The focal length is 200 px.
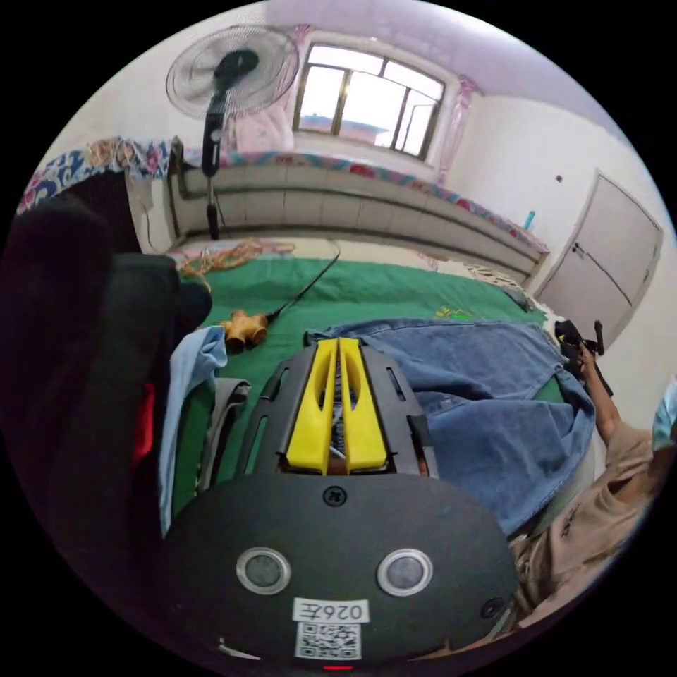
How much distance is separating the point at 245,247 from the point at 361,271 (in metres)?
0.400

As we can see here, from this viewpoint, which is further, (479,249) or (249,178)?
(479,249)

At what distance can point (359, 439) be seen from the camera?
69 mm

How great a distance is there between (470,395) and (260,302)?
51.4 centimetres

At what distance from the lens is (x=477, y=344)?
500 mm

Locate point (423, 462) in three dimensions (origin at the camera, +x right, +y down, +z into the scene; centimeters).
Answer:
(3.0, 4.3, 6.2)

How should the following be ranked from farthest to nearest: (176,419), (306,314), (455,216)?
(455,216) → (306,314) → (176,419)

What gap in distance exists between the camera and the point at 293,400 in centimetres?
8.2

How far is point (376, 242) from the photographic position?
4.227 feet

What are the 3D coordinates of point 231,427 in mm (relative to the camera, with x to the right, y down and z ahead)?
(-173, 130, 272)

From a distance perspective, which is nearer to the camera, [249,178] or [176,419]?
[176,419]

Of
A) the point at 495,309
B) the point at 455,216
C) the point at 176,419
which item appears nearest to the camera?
the point at 176,419

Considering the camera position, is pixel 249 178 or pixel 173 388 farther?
pixel 249 178

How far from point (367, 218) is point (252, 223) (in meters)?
0.726

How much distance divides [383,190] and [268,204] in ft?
2.298

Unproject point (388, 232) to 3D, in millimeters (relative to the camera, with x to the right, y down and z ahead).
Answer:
(333, -791, 1243)

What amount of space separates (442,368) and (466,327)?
0.213 metres

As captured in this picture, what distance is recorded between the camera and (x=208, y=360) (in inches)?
5.62

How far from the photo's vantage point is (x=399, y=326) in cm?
45.9

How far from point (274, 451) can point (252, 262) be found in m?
0.614

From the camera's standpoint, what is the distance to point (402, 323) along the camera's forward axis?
18.35 inches

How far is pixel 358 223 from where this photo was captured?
3.798 ft

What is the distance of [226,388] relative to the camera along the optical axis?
25.0 centimetres
